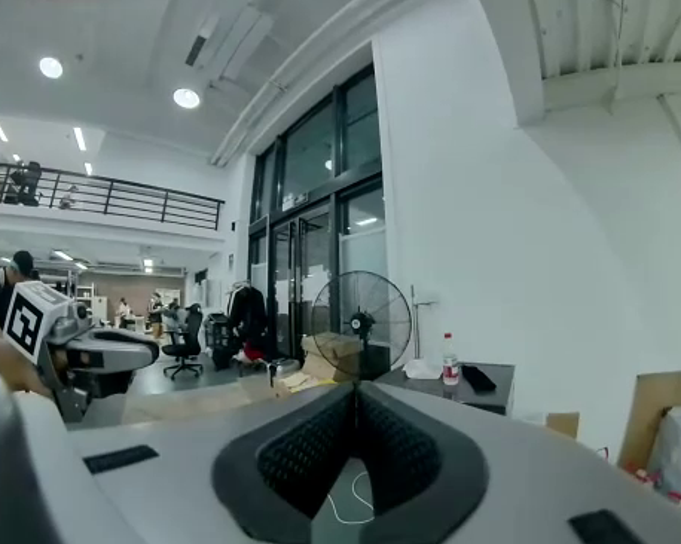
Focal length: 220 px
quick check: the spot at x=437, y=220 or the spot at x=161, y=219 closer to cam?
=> The spot at x=437, y=220.
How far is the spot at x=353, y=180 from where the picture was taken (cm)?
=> 248 cm.
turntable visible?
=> No.
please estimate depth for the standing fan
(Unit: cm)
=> 160 cm.
